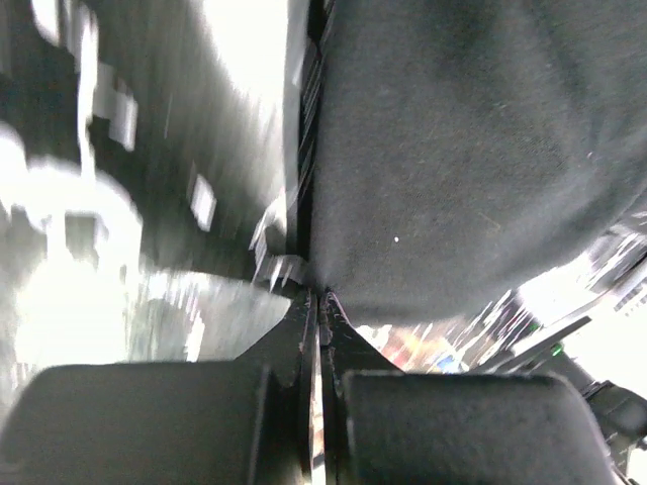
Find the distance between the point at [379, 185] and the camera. 13.2 centimetres, roughly.
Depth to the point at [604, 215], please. Around 22.1 centimetres.
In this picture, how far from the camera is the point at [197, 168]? Approximately 9.2 centimetres.
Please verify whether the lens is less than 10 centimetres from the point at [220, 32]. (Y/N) Y
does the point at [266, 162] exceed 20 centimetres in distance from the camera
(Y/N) N
